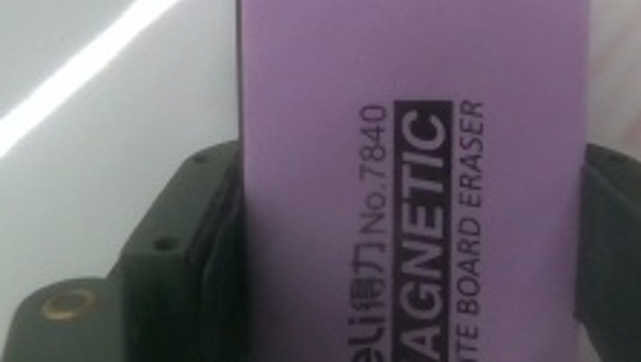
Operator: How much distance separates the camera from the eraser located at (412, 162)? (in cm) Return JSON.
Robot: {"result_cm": 7.9}
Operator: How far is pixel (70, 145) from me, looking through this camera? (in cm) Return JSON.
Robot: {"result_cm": 10.9}
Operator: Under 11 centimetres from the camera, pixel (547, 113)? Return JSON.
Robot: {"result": true}
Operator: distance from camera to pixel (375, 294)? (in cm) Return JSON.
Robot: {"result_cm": 8.0}
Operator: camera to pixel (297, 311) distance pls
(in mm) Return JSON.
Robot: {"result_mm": 80}
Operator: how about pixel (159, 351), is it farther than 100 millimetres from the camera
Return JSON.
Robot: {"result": false}
